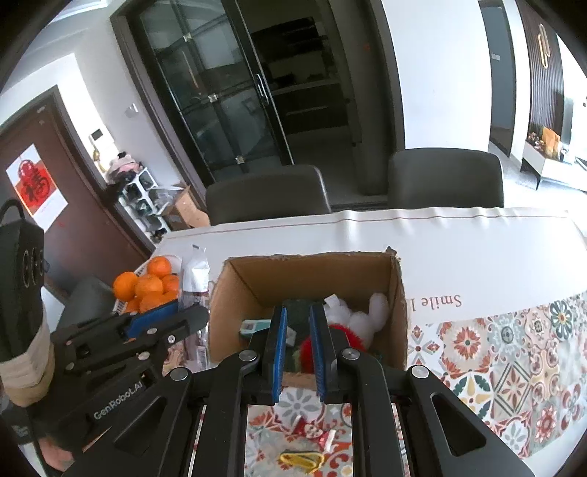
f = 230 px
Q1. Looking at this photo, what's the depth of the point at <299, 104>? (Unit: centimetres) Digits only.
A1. 260.1

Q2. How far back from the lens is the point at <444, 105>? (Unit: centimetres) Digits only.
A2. 84.9

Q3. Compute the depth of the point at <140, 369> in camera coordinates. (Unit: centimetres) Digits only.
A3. 7.8

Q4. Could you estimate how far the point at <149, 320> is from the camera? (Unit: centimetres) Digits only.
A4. 13.8

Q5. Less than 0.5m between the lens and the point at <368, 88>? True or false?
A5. False.

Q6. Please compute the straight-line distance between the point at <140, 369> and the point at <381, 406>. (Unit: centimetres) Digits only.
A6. 10.3

